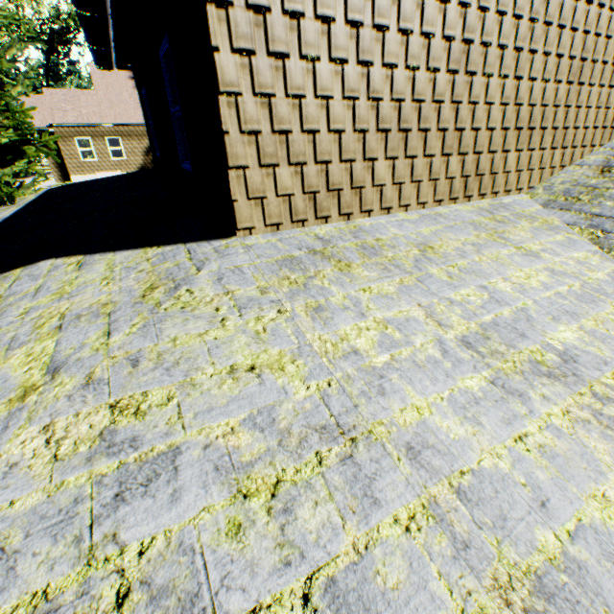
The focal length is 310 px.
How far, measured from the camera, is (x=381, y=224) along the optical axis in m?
3.78

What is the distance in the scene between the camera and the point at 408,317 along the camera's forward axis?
2.43 metres

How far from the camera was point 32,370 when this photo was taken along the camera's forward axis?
6.39 feet

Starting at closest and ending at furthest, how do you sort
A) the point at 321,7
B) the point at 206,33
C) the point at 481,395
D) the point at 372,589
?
the point at 372,589 → the point at 481,395 → the point at 206,33 → the point at 321,7

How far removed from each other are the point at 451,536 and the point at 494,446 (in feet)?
1.84

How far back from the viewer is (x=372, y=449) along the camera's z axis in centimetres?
158

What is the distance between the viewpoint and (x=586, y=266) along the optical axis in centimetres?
334

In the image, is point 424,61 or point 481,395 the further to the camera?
point 424,61

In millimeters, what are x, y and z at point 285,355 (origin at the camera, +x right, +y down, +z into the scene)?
(-143, 321, 2031)

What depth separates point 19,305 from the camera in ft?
9.39

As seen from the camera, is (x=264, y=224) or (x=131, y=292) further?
(x=264, y=224)

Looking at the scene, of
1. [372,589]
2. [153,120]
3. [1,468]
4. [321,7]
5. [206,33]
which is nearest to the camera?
[372,589]

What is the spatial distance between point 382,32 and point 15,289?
4.60 meters

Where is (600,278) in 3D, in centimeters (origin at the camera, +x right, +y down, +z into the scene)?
(300, -29, 315)

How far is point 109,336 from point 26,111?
47.2ft

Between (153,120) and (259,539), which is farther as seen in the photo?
(153,120)

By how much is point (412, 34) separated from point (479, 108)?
145 centimetres

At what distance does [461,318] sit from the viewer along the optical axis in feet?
8.12

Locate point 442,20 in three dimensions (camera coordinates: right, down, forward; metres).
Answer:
(1.45, -3.06, 3.28)

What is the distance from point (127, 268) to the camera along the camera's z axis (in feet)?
10.3

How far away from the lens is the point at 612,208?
4.23 meters

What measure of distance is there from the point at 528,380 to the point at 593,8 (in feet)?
18.5

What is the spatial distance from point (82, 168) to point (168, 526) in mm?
30482
